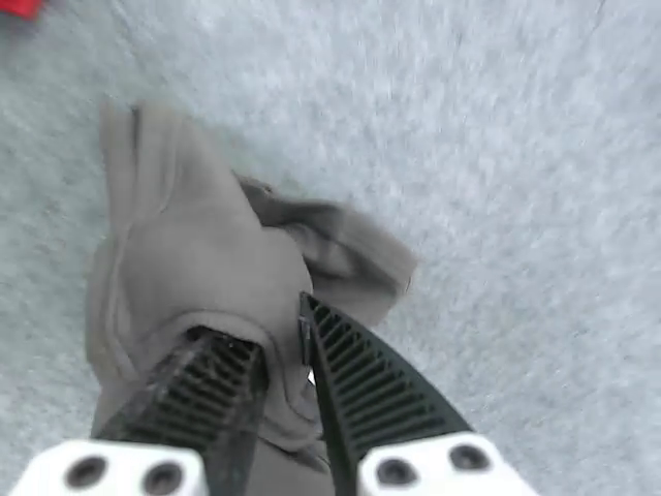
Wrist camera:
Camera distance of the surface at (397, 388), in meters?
0.095 meters.
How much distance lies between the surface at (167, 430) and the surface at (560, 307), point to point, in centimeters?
26.3 centimeters.
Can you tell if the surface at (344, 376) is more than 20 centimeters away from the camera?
No.
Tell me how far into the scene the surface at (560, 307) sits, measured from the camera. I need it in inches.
11.2 inches.
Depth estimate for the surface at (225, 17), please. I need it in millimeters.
216 millimeters.
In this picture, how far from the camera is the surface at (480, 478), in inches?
2.8 inches.
